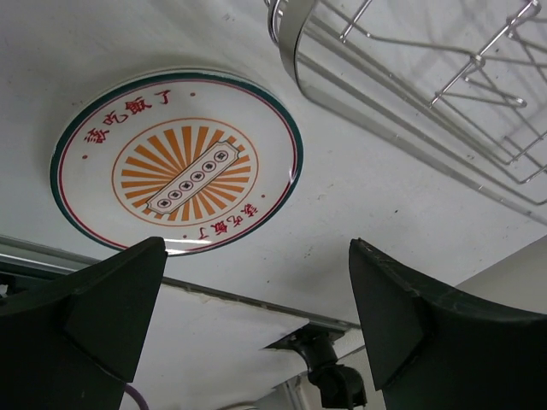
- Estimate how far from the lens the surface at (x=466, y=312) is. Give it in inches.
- 2.7 in.
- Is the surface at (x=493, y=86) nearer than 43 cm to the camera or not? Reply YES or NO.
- YES.
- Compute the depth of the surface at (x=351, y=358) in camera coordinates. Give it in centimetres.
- 97.1 cm.
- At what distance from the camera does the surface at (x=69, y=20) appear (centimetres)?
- 17.2 cm.
